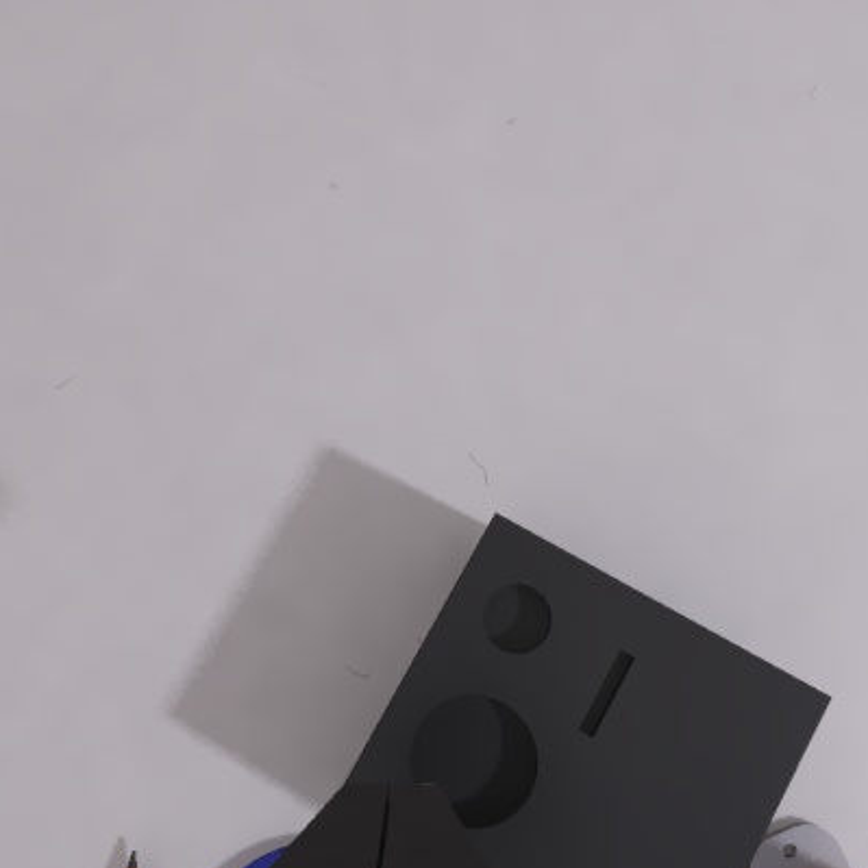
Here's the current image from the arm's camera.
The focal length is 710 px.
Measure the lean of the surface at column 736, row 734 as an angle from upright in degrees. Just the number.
90
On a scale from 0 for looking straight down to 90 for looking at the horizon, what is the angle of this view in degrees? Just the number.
14
